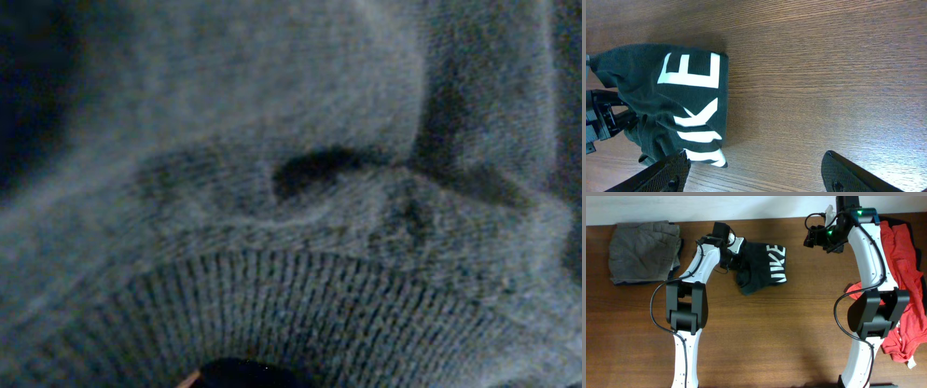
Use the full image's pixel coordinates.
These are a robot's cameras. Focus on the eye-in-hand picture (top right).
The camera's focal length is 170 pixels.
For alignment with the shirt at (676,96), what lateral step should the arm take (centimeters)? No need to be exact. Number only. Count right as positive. -10
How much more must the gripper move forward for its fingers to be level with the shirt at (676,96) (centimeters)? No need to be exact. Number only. 13
